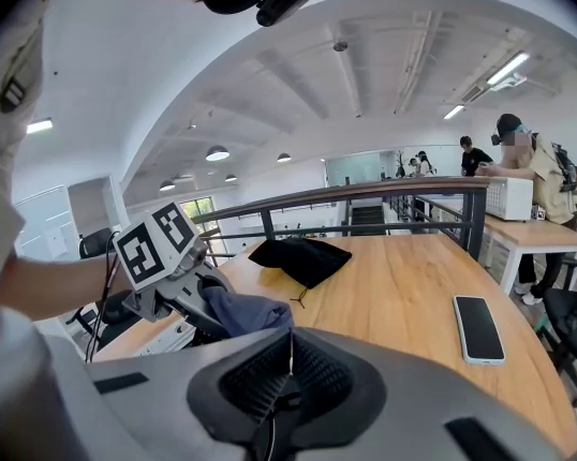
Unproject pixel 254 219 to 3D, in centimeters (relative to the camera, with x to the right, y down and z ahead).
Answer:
(-140.1, -47.4, 664.7)

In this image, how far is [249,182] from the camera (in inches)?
264.07

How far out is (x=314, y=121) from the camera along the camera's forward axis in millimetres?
5030

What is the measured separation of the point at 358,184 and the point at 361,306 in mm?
652

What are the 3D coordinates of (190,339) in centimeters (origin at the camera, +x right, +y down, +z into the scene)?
(-15.9, 16.8, 20.1)

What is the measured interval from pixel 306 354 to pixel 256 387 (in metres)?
0.032

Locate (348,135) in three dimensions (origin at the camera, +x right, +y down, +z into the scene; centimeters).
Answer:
(196.1, -324.0, 490.2)

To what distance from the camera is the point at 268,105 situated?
3.753m

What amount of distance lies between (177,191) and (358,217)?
6.322 meters

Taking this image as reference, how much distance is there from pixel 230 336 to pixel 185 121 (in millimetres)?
4549

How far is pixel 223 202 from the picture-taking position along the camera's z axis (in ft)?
21.691

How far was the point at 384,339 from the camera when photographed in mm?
213

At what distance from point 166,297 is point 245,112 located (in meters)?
4.902

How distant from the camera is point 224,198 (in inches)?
260.37

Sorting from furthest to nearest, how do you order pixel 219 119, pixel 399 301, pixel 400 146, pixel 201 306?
1. pixel 400 146
2. pixel 219 119
3. pixel 399 301
4. pixel 201 306

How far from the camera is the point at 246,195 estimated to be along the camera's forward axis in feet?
22.803

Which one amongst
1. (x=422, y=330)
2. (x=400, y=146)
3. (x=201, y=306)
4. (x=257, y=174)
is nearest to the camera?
(x=201, y=306)

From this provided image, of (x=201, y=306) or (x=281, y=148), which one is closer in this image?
(x=201, y=306)

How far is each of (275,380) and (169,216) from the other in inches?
7.39

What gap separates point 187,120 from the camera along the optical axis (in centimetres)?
304.7

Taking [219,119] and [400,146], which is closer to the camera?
[219,119]

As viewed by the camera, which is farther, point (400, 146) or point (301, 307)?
point (400, 146)

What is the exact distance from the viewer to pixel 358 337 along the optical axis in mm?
234
